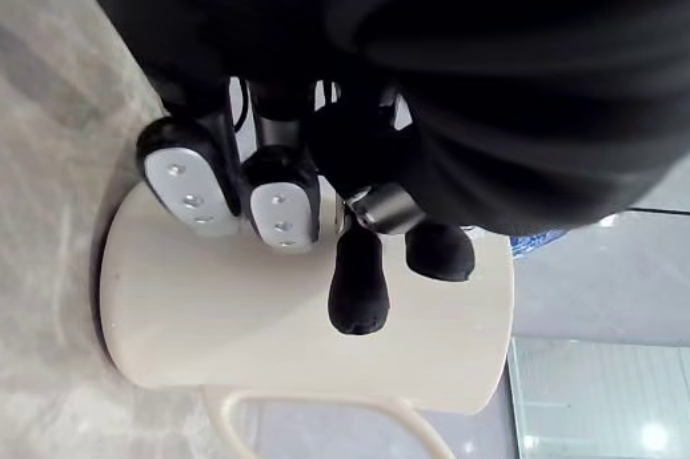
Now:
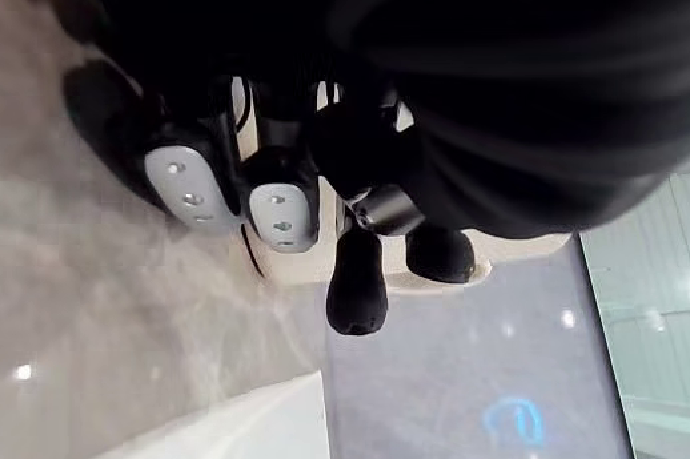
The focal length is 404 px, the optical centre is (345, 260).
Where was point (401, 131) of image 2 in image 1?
on the gripper
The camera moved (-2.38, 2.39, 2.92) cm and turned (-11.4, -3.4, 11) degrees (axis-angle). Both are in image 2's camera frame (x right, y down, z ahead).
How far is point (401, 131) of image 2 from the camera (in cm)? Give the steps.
Same point in image 1: it moves with the camera, so can't triangulate
Depth ≈ 8.9 cm
